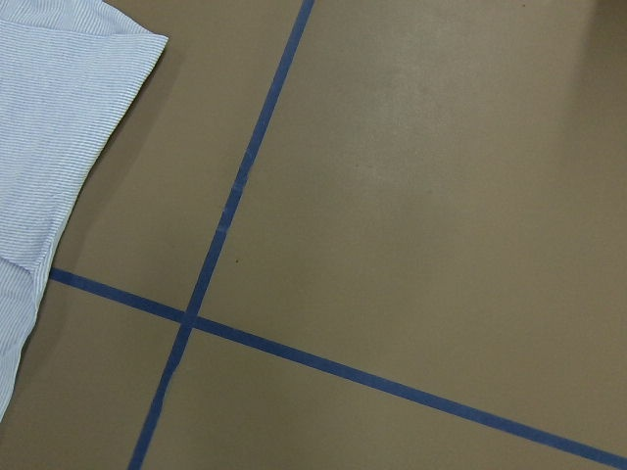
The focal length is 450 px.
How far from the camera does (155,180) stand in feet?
1.26

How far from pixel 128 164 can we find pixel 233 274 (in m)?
0.13

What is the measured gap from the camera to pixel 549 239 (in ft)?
1.26

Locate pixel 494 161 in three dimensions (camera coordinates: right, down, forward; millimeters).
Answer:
(155, -63, 392)

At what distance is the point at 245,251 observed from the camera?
1.235 ft

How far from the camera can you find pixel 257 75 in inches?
15.64

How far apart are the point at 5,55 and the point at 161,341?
285 millimetres

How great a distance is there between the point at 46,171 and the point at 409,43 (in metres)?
0.33

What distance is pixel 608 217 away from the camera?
0.39m

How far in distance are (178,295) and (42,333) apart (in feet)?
0.37

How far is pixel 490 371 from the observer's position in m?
0.37

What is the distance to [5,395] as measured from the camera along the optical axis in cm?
35.4

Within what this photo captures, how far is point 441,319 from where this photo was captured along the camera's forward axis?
0.37 m

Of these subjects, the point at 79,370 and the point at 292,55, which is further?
the point at 292,55

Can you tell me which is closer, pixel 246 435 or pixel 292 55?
pixel 246 435

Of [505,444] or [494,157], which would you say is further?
[494,157]

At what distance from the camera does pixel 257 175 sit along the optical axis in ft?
1.26

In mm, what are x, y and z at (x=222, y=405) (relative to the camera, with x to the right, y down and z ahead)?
(-73, 137, 359)

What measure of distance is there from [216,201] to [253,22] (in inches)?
6.52

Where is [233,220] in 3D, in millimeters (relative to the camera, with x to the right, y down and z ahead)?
(-68, -11, 380)

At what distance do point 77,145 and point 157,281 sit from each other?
133mm
